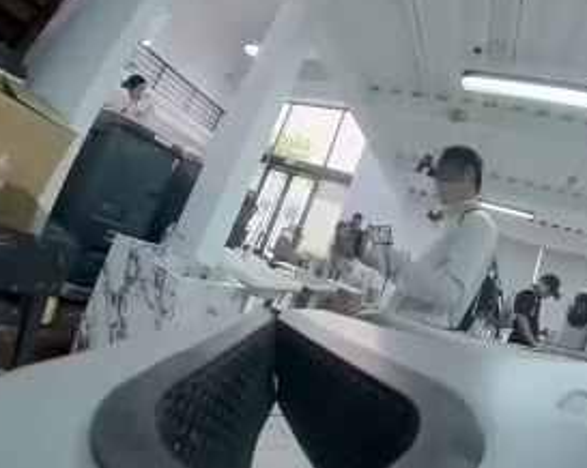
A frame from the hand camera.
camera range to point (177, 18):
2.91m
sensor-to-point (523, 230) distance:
4.31m
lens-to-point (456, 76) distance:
2.59m
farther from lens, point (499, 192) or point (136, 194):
Point (499, 192)
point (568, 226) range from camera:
3.95m
